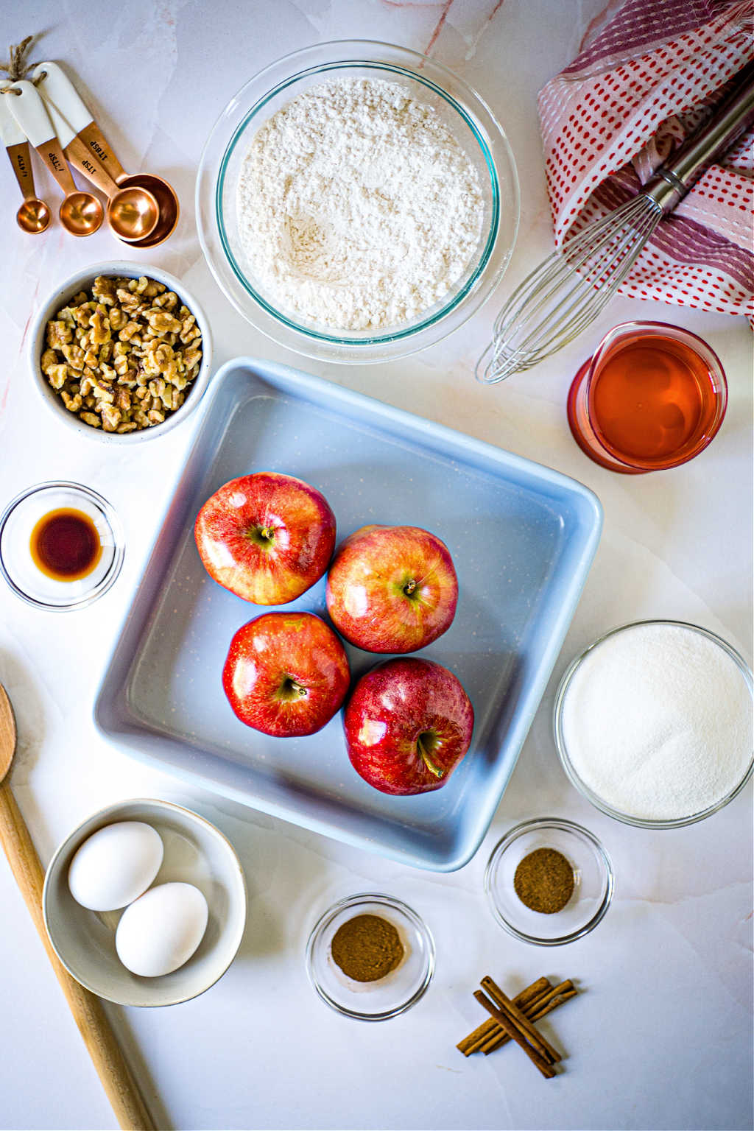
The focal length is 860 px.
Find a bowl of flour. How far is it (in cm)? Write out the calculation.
Location: (357, 202)
Edges: (204, 156), (511, 247)
Apparent span = √((511 - 204)² + (247 - 156)²) = 320 px
Actual span ≈ 18.8 cm
Distance = focal length · actual span / apparent span = 860 · 18.8 / 320 = 50.5 cm
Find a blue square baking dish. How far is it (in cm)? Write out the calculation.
Location: (362, 484)
Edges: (177, 774), (515, 457)
Apparent span = √((515 - 177)² + (774 - 457)²) = 463 px
Actual span ≈ 28.6 cm
Distance = focal length · actual span / apparent span = 860 · 28.6 / 463 = 53.1 cm
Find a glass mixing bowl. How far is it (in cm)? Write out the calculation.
Location: (425, 92)
Edges: (196, 198), (518, 191)
Apparent span = √((518 - 196)² + (198 - 191)²) = 322 px
Actual span ≈ 19.4 cm
Distance = focal length · actual span / apparent span = 860 · 19.4 / 322 = 51.8 cm
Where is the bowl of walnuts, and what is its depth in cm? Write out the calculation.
Location: (120, 350)
Edges: (36, 314), (204, 389)
Apparent span = √((204 - 36)² + (389 - 314)²) = 184 px
Actual span ≈ 10.9 cm
Distance = focal length · actual span / apparent span = 860 · 10.9 / 184 = 50.9 cm
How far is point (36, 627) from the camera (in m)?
0.55
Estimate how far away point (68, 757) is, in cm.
55.2
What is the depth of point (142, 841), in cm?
52.6
